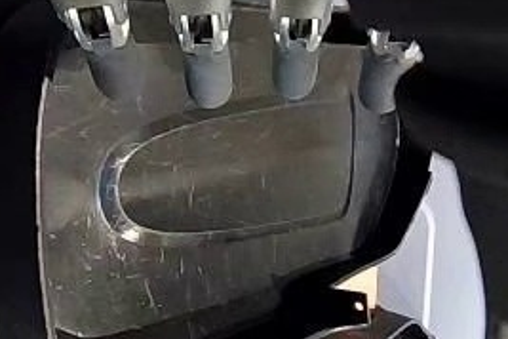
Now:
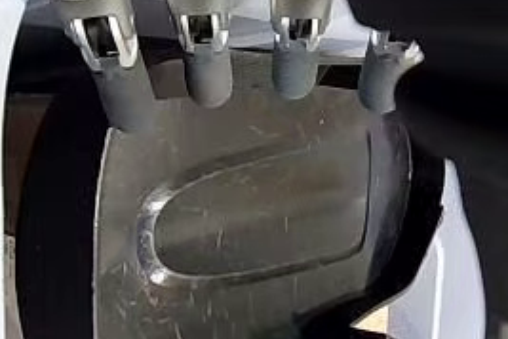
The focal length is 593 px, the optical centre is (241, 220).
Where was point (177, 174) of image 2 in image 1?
[144, 126]
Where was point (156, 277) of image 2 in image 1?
[125, 232]
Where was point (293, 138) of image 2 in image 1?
[269, 94]
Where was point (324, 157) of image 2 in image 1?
[303, 116]
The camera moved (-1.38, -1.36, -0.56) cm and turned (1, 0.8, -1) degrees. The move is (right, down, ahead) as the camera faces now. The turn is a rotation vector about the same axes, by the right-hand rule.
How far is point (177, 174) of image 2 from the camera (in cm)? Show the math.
Match in image 1: (144, 126)
Lens distortion: small
Without the rotation = (144, 126) rotated by (-1, -0.8, 1) degrees = (137, 135)
Parallax in x = 137 - 177 = -40 px
Pixels from centre = 137 - 241 = -104 px
Depth = (focal length * move right - pixels from centre * move ahead) / parallax = (593 * (-1.38) - (-104) * (-0.56)) / (-40) = (-818.34 - 58.24) / (-40) = -876.58 / (-40) = 21.9 cm
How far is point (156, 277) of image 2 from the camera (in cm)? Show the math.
Match in image 1: (125, 232)
Lens distortion: small
Without the rotation = (125, 232) rotated by (-1, -0.8, 1) degrees = (116, 240)
Parallax in x = 116 - 156 = -40 px
Pixels from centre = 116 - 241 = -125 px
Depth = (focal length * move right - pixels from centre * move ahead) / parallax = (593 * (-1.38) - (-125) * (-0.56)) / (-40) = (-818.34 - 70) / (-40) = -888.34 / (-40) = 22.2 cm
